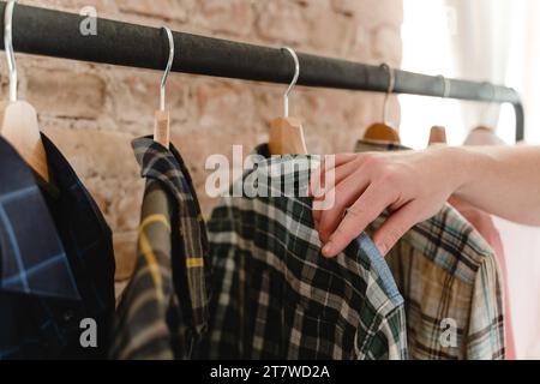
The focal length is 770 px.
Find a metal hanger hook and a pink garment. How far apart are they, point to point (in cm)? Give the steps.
Metal hanger hook: at (168, 69), depth ≈ 67.5 cm
Pink garment: at (498, 250), depth ≈ 86.3 cm
Difference across the image ≈ 38.8 cm
Depth difference = 86.3 - 67.5 = 18.8 cm
Total distance = √(difference across the image² + depth difference²) = √(38.8² + 18.8²) = 43.1 cm
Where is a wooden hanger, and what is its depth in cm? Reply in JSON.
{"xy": [163, 112], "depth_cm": 67.9}
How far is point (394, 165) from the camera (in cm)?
68.5
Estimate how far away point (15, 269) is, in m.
0.55
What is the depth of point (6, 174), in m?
0.56
